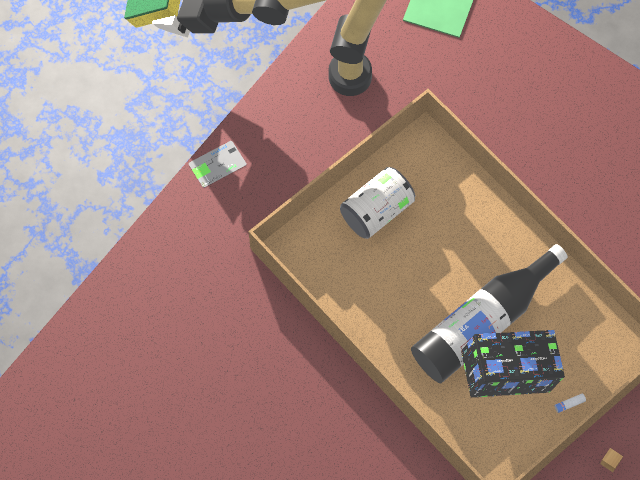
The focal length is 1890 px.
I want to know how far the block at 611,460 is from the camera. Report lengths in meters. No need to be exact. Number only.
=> 3.0
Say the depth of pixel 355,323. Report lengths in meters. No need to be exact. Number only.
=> 3.1
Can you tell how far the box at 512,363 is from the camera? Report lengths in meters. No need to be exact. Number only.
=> 3.0
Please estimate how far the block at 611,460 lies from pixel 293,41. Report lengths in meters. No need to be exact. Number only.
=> 0.9
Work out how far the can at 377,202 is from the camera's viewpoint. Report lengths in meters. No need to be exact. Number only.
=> 3.1
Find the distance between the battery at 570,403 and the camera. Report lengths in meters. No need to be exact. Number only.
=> 3.0
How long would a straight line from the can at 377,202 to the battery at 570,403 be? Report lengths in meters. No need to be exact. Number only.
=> 0.5
